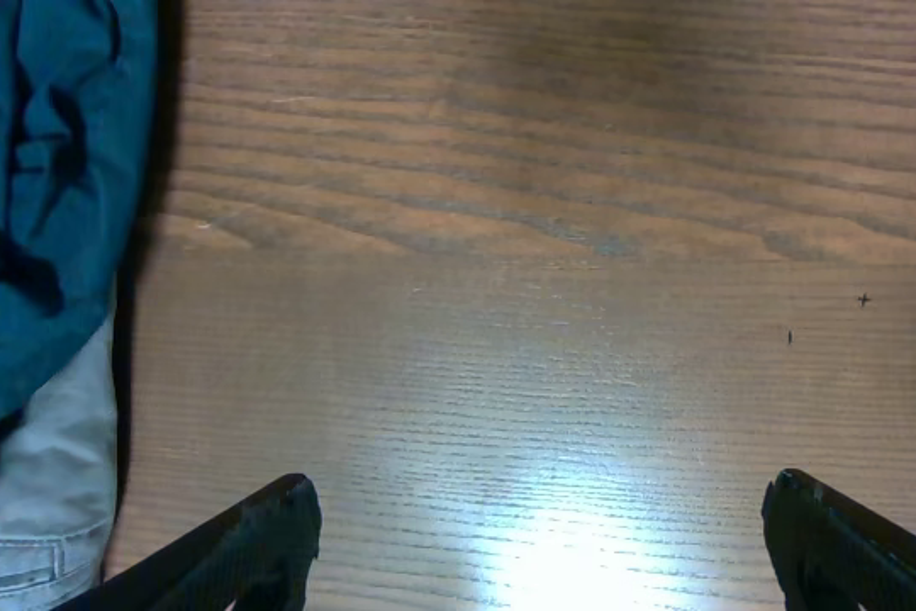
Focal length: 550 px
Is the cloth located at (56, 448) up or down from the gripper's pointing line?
down
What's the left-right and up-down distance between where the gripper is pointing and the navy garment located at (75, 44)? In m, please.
left by 0.193, up by 0.070
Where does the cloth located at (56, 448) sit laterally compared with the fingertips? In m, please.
left by 0.215
